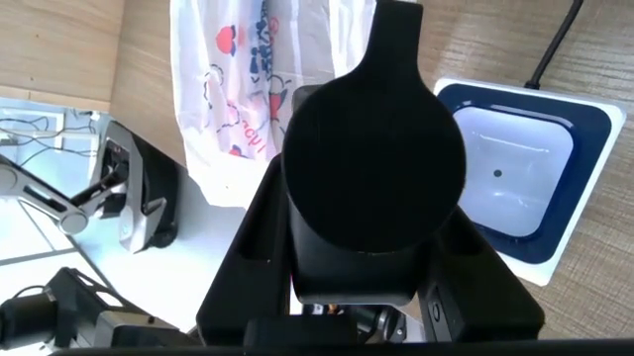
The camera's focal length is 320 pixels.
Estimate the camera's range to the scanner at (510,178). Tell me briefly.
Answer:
The scanner at (510,178) appears at a camera distance of 0.183 meters.
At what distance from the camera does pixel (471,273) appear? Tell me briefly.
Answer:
In camera coordinates, pixel (471,273) has a depth of 0.078 meters.
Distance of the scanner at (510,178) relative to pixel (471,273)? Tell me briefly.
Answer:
As the crow flies, pixel (471,273) to the scanner at (510,178) is 0.130 meters.
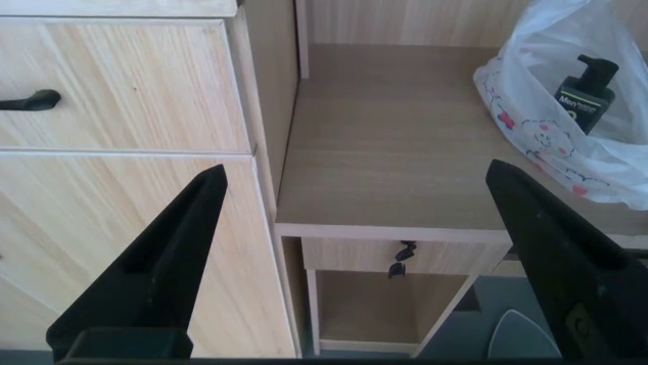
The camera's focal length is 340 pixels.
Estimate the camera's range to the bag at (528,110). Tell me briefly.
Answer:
The bag at (528,110) appears at a camera distance of 0.467 meters.
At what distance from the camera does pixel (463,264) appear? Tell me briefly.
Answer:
In camera coordinates, pixel (463,264) has a depth of 0.510 meters.
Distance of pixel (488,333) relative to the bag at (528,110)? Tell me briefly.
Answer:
As the crow flies, the bag at (528,110) to pixel (488,333) is 0.803 meters.
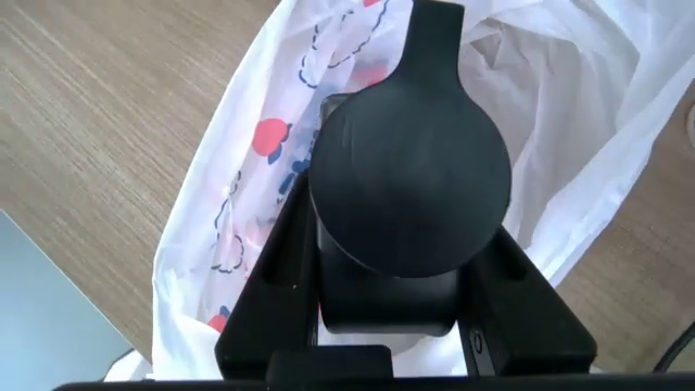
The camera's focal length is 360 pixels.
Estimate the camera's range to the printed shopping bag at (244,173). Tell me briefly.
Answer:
The printed shopping bag at (244,173) appears at a camera distance of 0.225 meters.
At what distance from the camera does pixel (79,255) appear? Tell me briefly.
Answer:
In camera coordinates, pixel (79,255) has a depth of 0.279 meters.
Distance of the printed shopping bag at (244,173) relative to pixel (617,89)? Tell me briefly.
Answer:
As the crow flies, pixel (617,89) to the printed shopping bag at (244,173) is 0.219 meters.
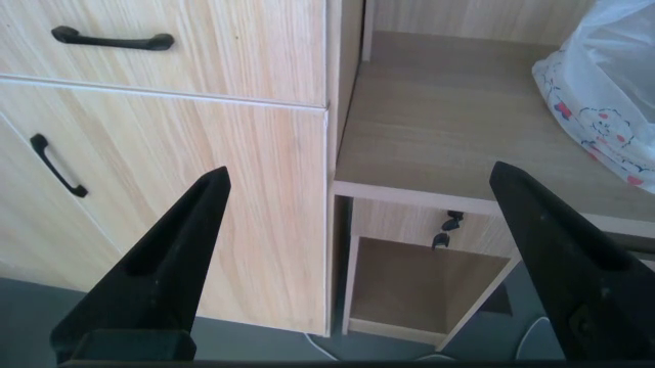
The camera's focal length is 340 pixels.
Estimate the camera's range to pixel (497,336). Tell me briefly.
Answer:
Pixel (497,336) appears at a camera distance of 1.002 meters.
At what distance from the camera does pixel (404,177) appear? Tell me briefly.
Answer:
In camera coordinates, pixel (404,177) has a depth of 0.464 meters.
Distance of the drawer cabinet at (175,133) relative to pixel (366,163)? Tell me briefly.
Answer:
As the crow flies, pixel (366,163) to the drawer cabinet at (175,133) is 0.267 meters.
